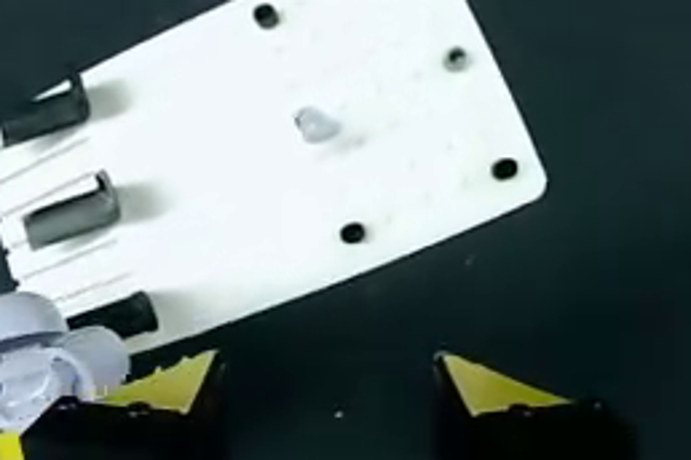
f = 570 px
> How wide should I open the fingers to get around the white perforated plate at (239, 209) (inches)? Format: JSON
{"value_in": 6.2}
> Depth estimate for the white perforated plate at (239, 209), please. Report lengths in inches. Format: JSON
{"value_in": 11.2}
